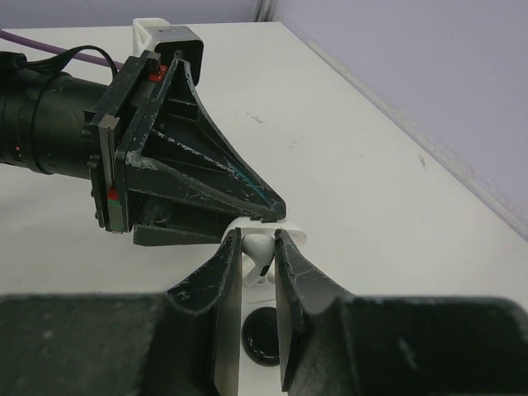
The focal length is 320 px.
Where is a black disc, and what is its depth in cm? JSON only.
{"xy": [260, 340], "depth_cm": 26.6}
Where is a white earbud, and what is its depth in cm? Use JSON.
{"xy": [266, 250], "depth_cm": 15.7}
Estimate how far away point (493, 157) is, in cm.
49.9
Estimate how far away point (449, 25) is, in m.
0.48
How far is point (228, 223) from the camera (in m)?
0.18
